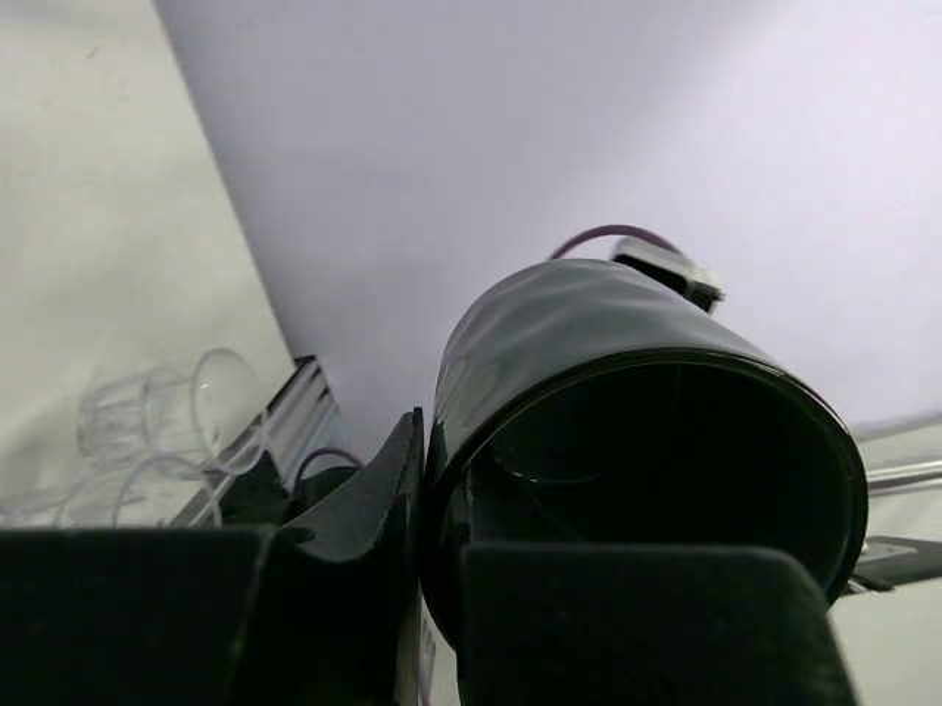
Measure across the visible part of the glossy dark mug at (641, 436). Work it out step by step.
True span ≈ 7.5 cm
Opposite edges: (427, 461), (836, 414)
Apparent span = √((836 - 427)² + (461 - 414)²) = 412 px
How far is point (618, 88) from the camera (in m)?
0.59
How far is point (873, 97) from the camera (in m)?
0.58
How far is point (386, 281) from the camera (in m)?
0.69
